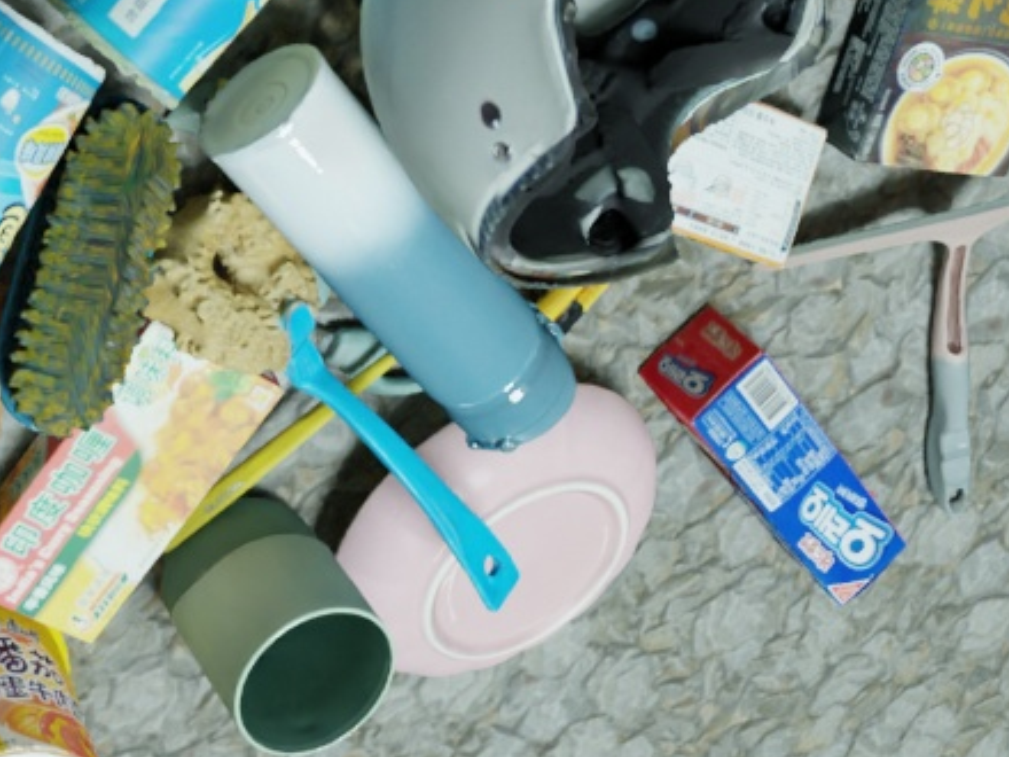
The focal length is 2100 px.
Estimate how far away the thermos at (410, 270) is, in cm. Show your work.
Edges: (238, 74), (540, 435)
Physical span parallel to the image plane ≈ 20.7 cm
Apparent span = sqrt((540 - 238)^2 + (435 - 74)^2) = 471 px
Distance = focal length * physical span / apparent span = 2100 * 20.7 / 471 = 92.3 cm
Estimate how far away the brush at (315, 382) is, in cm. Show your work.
Edges: (246, 198), (490, 609)
Physical span parallel to the image plane ≈ 21.5 cm
Apparent span = sqrt((490 - 246)^2 + (609 - 198)^2) = 478 px
Distance = focal length * physical span / apparent span = 2100 * 21.5 / 478 = 94.5 cm
